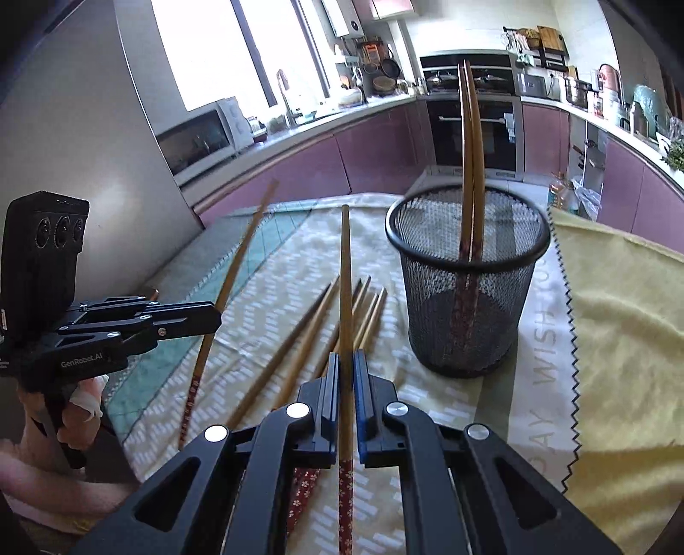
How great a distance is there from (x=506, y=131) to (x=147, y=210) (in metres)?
2.396

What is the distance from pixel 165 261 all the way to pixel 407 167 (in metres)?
1.836

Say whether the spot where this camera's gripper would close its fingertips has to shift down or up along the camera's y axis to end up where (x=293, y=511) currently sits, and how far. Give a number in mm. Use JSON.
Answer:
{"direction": "down", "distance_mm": 94}

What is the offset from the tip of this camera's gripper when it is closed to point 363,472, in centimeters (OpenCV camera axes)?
(1.0, 6.9, 0.1)

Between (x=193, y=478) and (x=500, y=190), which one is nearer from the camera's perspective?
(x=193, y=478)

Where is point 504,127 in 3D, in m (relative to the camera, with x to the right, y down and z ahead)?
(1.323, -1.384, 1.521)

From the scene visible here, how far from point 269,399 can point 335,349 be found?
0.214ft

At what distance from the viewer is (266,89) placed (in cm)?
133.3

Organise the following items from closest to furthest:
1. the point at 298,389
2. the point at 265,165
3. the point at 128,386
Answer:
the point at 298,389, the point at 128,386, the point at 265,165

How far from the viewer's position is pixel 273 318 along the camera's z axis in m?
0.251

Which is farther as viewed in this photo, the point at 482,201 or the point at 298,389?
the point at 298,389

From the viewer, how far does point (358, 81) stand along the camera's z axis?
1.764m

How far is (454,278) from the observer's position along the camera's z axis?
0.347 ft

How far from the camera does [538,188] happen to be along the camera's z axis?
163.5 cm

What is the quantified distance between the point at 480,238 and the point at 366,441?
0.412 feet

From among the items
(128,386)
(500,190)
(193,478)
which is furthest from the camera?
(128,386)

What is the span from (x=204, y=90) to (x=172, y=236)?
48.86 inches

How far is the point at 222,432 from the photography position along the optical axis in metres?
0.066

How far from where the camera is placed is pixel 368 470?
0.130 meters

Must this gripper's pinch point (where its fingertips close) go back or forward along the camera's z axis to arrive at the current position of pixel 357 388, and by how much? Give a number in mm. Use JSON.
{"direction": "back", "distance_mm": 37}

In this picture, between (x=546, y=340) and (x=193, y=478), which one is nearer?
(x=193, y=478)

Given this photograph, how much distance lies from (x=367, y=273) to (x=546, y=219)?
18.0 centimetres

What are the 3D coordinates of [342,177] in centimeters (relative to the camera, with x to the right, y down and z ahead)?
(-0.5, -54.4, 112.8)

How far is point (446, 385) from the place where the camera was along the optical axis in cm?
15.7

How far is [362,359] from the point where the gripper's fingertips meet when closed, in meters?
0.021

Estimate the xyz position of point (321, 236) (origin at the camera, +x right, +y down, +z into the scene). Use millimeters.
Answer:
(-29, -78, 338)

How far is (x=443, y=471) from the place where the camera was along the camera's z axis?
0.052m
